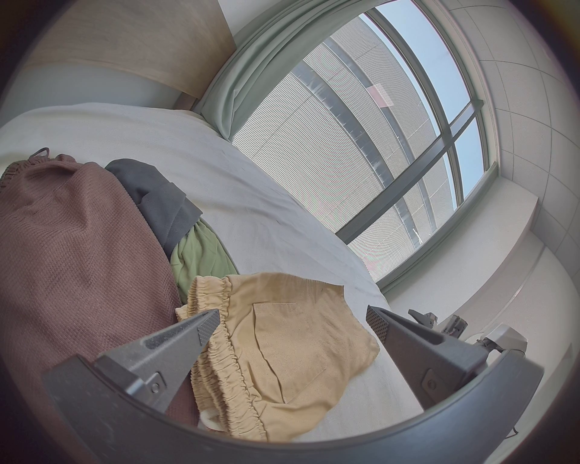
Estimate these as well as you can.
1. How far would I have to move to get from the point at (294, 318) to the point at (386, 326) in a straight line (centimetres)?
20.2 centimetres
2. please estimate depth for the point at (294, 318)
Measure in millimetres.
241 millimetres
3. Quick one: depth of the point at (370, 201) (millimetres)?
1402 millimetres
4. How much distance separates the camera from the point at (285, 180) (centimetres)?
118.2 centimetres
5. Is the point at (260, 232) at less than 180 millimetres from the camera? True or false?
False
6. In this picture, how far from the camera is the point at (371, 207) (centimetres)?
138.8 centimetres
